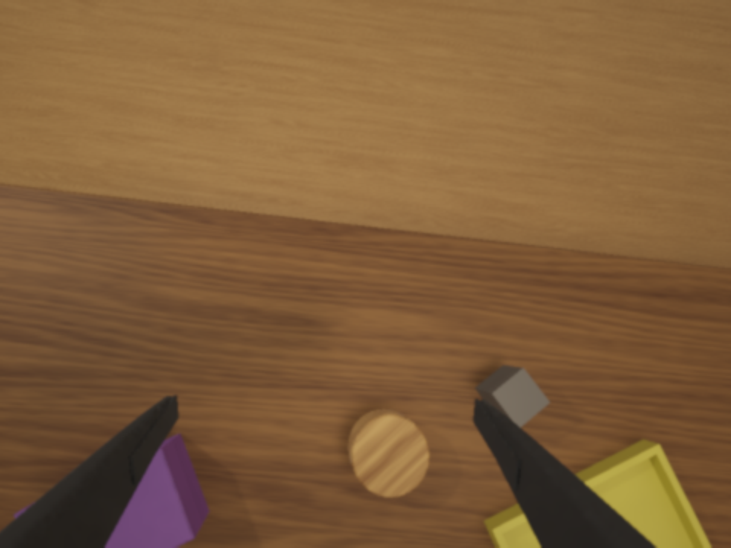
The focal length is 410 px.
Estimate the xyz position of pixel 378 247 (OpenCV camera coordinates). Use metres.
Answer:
(0.008, -0.020, 0.304)

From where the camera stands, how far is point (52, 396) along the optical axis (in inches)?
10.02

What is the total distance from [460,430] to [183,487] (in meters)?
0.185

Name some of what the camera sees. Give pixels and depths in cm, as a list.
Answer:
- cylinder (389, 452): 26.2 cm
- cube (513, 393): 27.4 cm
- block (162, 503): 22.2 cm

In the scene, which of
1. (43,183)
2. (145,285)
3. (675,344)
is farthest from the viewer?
(43,183)

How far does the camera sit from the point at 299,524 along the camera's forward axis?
0.267 meters

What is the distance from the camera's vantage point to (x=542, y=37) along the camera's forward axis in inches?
42.88

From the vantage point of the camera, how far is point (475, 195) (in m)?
0.995

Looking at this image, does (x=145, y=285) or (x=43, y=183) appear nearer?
(x=145, y=285)

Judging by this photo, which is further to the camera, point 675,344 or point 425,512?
point 675,344

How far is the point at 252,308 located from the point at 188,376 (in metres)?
0.064

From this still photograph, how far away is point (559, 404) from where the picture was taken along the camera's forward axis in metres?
0.307

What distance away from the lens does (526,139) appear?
3.404ft

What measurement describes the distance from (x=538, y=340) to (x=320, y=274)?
166mm

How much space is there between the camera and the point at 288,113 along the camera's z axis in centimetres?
95.7

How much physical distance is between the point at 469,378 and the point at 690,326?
0.575 ft

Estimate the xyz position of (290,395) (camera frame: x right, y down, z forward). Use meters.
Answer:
(-0.053, 0.084, 0.279)

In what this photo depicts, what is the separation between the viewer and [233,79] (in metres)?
0.950
